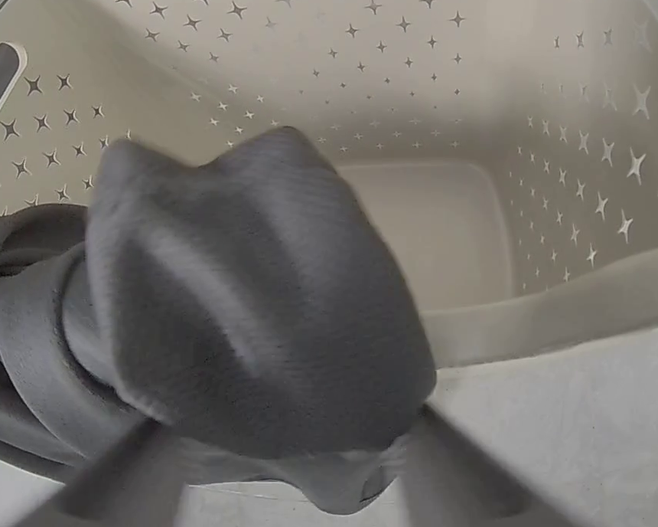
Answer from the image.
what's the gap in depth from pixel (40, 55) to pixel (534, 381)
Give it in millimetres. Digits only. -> 132
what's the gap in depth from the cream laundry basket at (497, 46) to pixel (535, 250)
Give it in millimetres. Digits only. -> 63
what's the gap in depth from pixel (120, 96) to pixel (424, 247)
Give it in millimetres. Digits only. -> 118
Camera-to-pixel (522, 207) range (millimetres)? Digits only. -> 339
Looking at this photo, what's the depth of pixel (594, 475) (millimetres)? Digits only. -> 310
